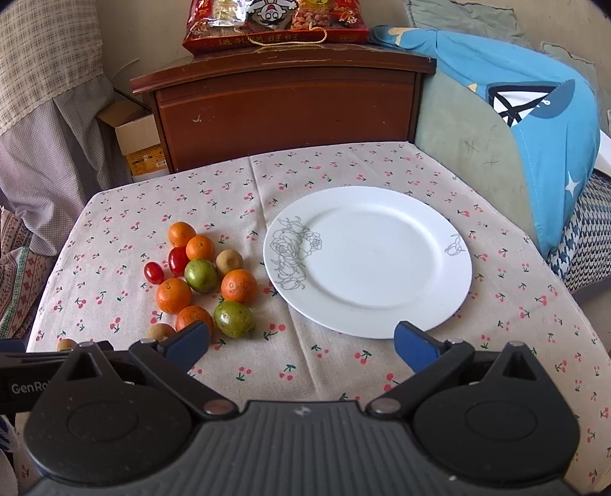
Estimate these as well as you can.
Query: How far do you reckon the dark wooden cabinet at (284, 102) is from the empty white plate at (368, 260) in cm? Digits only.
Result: 29.3
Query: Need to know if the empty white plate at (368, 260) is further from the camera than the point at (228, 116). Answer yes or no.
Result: No.
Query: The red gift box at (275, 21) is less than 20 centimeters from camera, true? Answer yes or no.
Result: No.
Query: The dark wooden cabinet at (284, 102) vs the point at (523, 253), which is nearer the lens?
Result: point at (523, 253)
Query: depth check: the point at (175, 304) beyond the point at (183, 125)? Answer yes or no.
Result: No.
